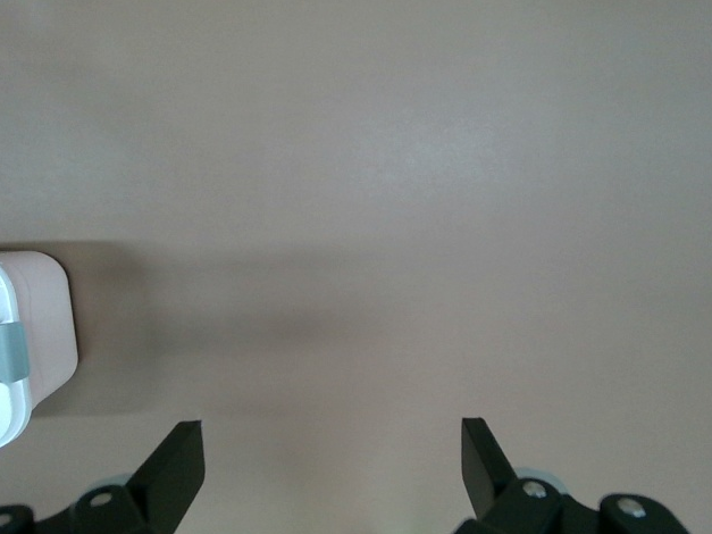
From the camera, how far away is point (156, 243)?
0.610 m

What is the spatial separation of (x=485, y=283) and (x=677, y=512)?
472 millimetres

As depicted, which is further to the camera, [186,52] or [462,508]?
[462,508]

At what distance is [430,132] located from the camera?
0.579 metres

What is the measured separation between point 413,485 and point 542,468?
0.195m

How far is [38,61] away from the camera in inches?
22.60

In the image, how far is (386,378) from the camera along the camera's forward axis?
0.635 metres

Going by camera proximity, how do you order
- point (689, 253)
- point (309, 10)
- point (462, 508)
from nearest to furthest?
point (309, 10)
point (689, 253)
point (462, 508)

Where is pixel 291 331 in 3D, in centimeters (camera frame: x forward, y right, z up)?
(62.6, -9.2, -9.1)

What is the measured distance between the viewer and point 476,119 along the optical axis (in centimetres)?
57.5

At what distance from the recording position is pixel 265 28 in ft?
1.846

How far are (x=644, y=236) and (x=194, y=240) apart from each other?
2.031 ft

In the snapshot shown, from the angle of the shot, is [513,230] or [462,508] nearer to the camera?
[513,230]

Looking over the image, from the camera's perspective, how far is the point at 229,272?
61.4 cm

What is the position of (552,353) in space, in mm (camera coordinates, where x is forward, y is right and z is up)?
(623, 282, -125)

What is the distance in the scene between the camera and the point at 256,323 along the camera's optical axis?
2.052ft

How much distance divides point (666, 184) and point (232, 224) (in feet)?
1.938

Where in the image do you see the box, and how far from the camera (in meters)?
(24, 345), 0.490 meters
